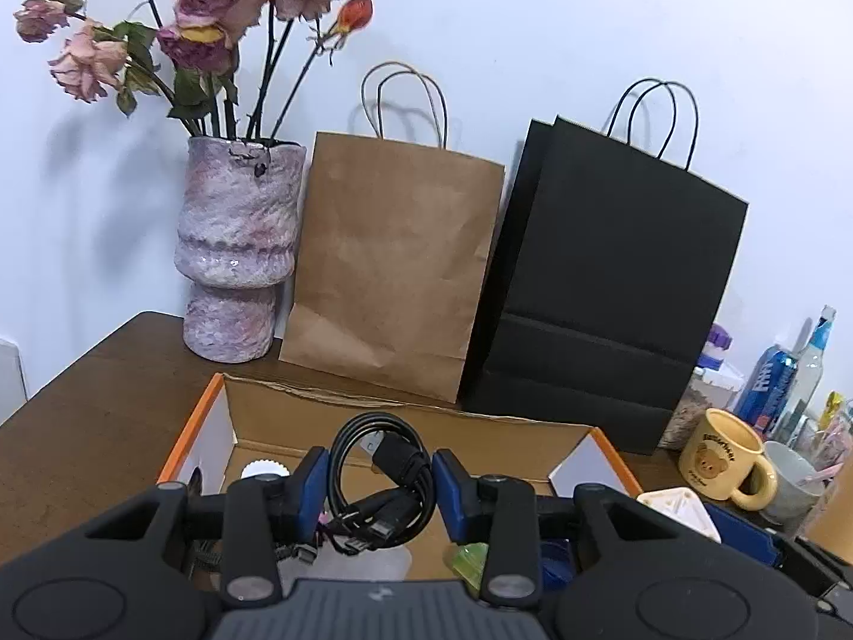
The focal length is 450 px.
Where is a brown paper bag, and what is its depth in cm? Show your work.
Position in the image: (391, 260)
Opposite edges: (304, 206), (488, 246)
Size in the image = √((488 − 304)² + (246 − 206)²) = 188 px
Actual size ≈ 20.5 cm
Distance = focal length × actual size / size in the image = 450 × 20.5 / 188 = 49.1 cm
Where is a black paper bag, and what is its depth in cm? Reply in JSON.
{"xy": [612, 285], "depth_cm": 40.5}
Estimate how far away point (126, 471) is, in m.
0.302
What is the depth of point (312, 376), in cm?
49.4
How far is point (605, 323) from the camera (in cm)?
42.0
